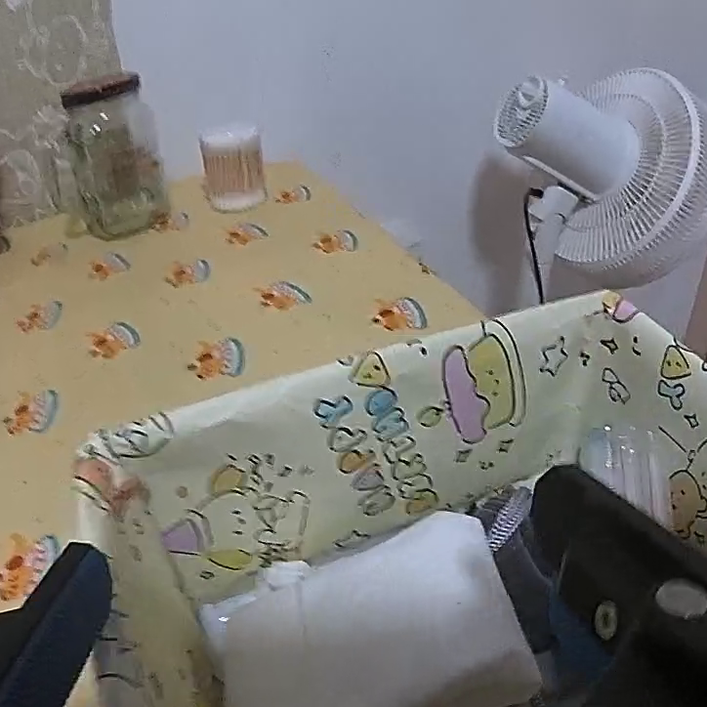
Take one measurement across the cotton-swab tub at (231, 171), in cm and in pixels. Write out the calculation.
Real size: about 5.6 cm
Opposite edges: (203, 172), (264, 166)
Size in the image = sqrt((264 - 203)^2 + (172 - 166)^2) = 61 px
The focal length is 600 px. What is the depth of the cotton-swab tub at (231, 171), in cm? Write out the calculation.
Distance = focal length * real size / size in the image = 600 * 5.6 / 61 = 55.1 cm
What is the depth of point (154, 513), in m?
0.176
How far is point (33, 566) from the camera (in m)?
0.242
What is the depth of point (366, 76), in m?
0.633
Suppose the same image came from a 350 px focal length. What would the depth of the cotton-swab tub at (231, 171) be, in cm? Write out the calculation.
Distance = focal length * real size / size in the image = 350 * 5.6 / 61 = 32.1 cm
